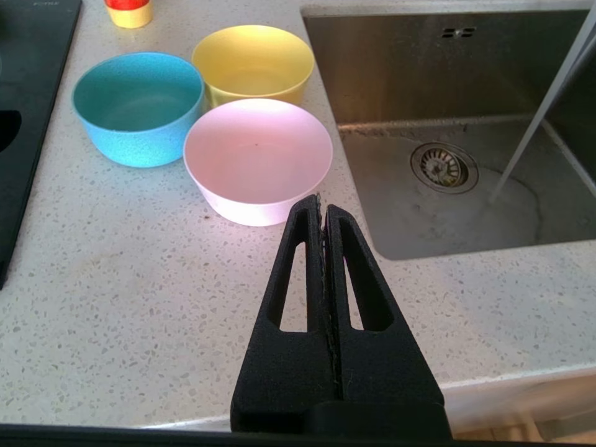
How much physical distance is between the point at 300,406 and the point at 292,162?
30.9 cm

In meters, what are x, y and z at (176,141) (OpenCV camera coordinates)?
(-0.107, -0.072, 0.343)

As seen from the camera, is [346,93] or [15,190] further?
[346,93]

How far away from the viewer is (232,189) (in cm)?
35.3

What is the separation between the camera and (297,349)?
0.266 feet

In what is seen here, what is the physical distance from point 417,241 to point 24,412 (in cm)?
53.5

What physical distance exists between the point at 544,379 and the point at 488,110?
2.035 ft

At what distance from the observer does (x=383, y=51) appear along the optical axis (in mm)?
645

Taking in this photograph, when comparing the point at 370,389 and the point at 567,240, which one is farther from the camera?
the point at 567,240

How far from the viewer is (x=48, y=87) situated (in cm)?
41.2

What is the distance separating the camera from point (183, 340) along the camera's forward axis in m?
0.281

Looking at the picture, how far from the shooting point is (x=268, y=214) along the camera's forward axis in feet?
1.027

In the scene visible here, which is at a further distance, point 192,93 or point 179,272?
point 192,93

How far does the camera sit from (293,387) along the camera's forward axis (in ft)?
0.242

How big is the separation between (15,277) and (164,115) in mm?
199

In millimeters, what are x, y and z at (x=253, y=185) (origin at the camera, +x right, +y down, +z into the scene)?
(-41, -34, 359)

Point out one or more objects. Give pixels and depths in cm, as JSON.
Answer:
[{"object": "yellow bowl", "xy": [252, 62], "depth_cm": 44.8}, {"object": "pink bowl", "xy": [258, 158], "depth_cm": 37.1}, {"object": "teal bowl", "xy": [138, 105], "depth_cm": 39.9}]

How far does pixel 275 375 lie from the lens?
7.5 cm
